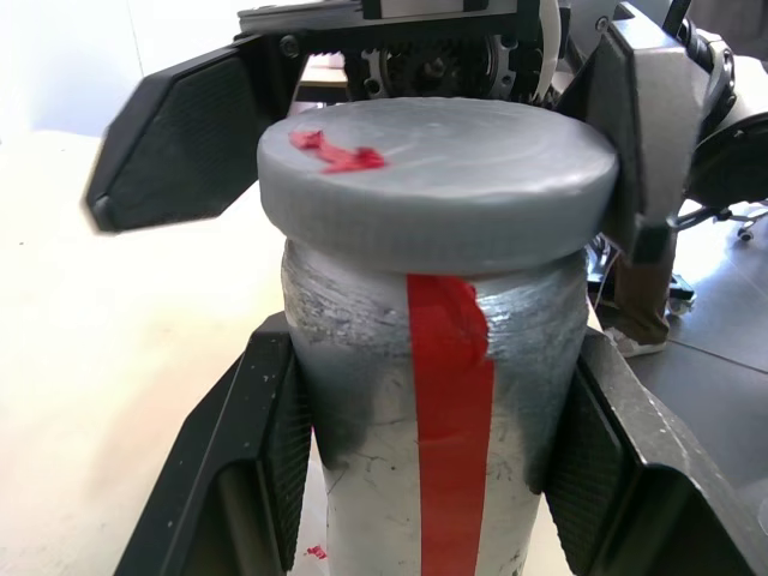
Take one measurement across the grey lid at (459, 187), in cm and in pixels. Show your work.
True size: about 4.5 cm
Edges: (261, 187), (612, 187)
Size in pixels = 612 - 261 = 351 px
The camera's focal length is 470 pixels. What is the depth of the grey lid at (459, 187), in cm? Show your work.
Distance = focal length * true size / size in pixels = 470 * 4.5 / 351 = 6.0 cm
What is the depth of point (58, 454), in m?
0.222
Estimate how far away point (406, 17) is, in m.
0.100
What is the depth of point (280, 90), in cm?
10.5
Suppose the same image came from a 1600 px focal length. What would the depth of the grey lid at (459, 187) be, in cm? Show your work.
Distance = focal length * true size / size in pixels = 1600 * 4.5 / 351 = 20.5 cm
